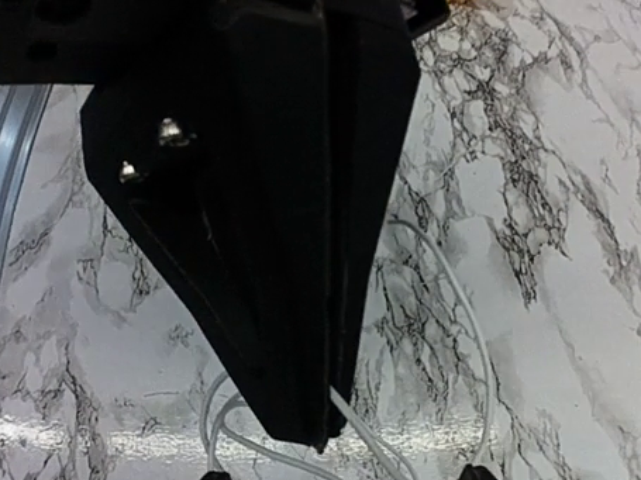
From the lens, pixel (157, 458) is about 27 centimetres away.
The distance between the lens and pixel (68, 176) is 34 centimetres.
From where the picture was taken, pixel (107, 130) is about 9 centimetres away.
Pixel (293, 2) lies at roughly 7 centimetres from the camera.
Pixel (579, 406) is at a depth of 29 centimetres.
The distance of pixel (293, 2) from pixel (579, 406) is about 32 centimetres.
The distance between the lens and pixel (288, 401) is 9 centimetres.
